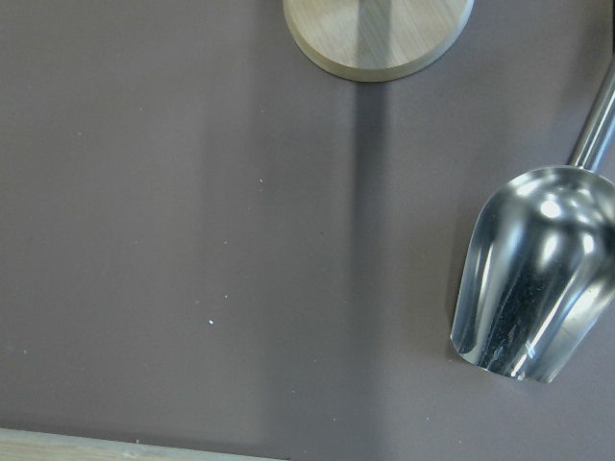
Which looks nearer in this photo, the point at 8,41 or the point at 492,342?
the point at 492,342

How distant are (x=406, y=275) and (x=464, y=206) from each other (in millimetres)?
68

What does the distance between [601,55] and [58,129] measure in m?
0.446

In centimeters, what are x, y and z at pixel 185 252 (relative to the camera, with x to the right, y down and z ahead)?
(-10.0, 1.9, 36.3)

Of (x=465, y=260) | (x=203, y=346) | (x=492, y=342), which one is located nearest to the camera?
(x=492, y=342)

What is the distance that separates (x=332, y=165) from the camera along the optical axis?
35.2 cm

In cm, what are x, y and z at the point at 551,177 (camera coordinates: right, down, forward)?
(15.8, -3.4, 29.0)

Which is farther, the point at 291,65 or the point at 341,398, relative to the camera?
the point at 291,65

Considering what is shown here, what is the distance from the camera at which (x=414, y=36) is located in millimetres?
341

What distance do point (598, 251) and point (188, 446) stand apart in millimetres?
326

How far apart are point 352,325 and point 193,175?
0.177 meters

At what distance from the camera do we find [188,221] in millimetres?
366

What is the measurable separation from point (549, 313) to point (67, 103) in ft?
1.381

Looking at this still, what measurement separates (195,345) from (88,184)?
0.167 meters

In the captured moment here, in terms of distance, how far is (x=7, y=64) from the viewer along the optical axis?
0.407 m

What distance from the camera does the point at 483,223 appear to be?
294 millimetres

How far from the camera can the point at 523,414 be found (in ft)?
1.030

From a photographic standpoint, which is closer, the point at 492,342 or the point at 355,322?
the point at 492,342

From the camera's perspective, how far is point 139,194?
1.229 feet

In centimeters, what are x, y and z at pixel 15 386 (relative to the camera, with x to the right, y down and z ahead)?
(-24.8, 13.4, 37.5)

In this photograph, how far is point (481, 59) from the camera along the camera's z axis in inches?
13.50

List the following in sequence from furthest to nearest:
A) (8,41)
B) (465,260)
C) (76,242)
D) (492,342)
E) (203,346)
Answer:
(8,41), (76,242), (203,346), (465,260), (492,342)

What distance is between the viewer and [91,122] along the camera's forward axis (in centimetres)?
38.8
